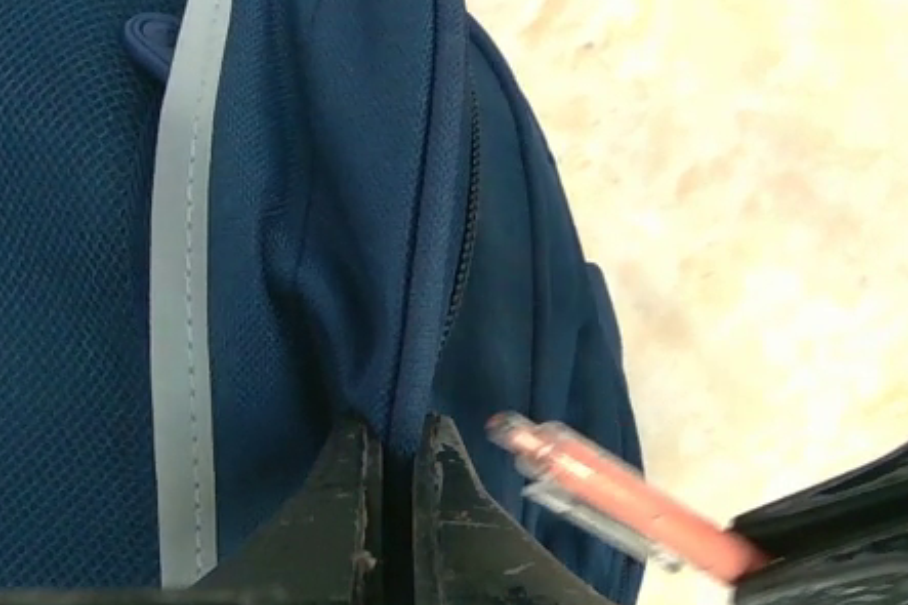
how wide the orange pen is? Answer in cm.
1.6 centimetres

